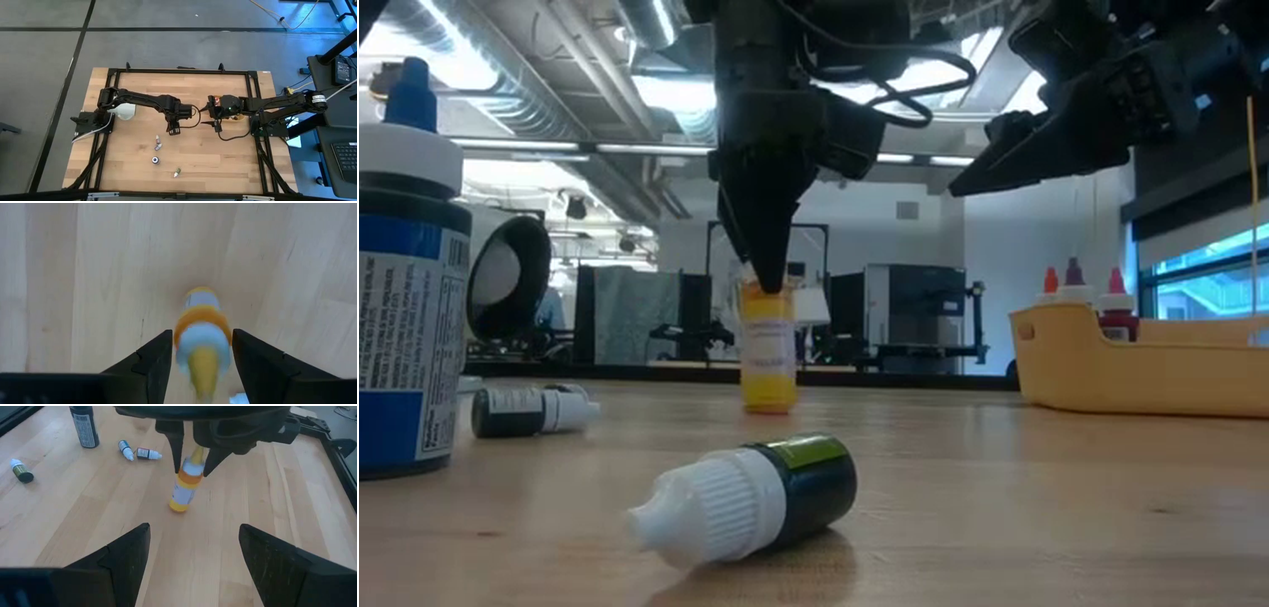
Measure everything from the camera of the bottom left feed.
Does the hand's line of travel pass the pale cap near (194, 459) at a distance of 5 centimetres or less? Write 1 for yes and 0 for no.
1
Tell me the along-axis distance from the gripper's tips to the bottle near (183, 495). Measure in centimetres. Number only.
16.0
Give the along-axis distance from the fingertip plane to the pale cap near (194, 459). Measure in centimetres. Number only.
13.8
